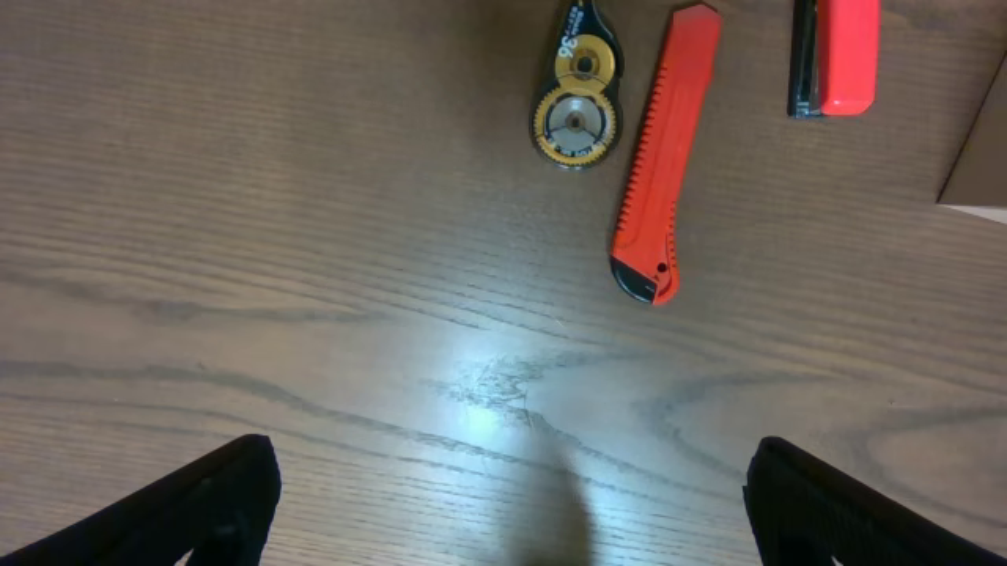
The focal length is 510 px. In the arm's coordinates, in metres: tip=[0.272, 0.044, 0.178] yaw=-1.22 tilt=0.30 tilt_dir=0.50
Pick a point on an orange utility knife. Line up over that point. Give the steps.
Orange utility knife: pixel (645, 266)
Where the gripper would land: (521, 291)
Error right in the image ≈ 0.064 m
Error up in the image ≈ 0.016 m
Image right, in the arm's axes = (cos(yaw), sin(yaw)) = (cos(-1.22), sin(-1.22)) = (0.344, -0.939)
Image up, in the arm's axes = (-sin(yaw), cos(yaw)) = (0.939, 0.344)
Move = error right × image right + error up × image up = 0.064 × (0.344, -0.939) + 0.016 × (0.939, 0.344) = (0.037, -0.055) m
New position = tip + move = (0.272, 0.044) + (0.037, -0.055) = (0.309, -0.011) m
Length of the move = √(0.037² + (-0.055)²) = 0.066 m
Already lined up (within 0.02 m)? 0.066 ≥ 0.02, so no
